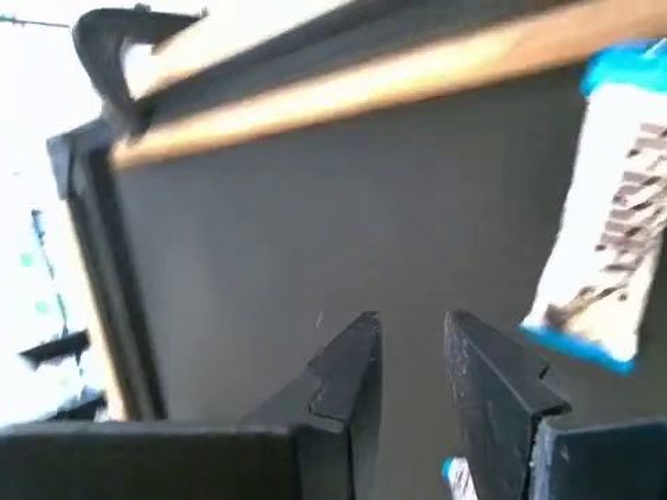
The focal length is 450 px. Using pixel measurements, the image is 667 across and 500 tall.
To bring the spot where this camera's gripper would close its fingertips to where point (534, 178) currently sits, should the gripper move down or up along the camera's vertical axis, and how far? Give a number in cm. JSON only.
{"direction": "up", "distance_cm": 4.2}

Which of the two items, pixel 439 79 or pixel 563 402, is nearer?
pixel 563 402

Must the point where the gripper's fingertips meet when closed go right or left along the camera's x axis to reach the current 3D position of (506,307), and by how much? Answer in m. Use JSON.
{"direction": "right", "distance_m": 0.041}

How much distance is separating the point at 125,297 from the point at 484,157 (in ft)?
1.107

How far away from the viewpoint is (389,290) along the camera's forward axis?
196mm

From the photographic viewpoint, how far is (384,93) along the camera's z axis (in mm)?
171

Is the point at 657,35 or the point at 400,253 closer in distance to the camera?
the point at 657,35

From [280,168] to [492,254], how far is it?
117 mm

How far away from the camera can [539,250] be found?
14.4 centimetres

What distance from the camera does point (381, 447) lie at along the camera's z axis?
0.224 meters

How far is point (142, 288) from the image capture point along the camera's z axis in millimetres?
381

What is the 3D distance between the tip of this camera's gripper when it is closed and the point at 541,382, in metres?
0.044

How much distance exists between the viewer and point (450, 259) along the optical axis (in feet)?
0.557

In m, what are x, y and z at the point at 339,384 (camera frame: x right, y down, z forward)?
(0.001, 0.020, 0.067)

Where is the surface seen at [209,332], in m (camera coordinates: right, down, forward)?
(-0.085, 0.057, 0.320)

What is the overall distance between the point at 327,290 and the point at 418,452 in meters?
0.088

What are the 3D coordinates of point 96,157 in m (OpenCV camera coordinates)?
(-0.184, -0.072, 0.369)

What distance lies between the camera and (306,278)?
234 mm

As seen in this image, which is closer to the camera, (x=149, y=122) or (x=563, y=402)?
(x=563, y=402)

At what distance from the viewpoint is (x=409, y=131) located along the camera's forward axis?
17.0cm

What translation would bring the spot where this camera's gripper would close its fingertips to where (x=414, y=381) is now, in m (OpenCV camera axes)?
(0.015, 0.040, 0.090)

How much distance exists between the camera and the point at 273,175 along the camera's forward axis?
233 mm

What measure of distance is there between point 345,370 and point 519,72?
0.113 m

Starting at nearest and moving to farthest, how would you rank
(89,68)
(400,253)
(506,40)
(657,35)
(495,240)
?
(657,35), (506,40), (495,240), (400,253), (89,68)

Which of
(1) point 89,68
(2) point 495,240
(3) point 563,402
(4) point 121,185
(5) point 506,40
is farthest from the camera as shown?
(4) point 121,185

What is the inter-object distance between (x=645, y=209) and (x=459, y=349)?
0.068 metres

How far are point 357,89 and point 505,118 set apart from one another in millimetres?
63
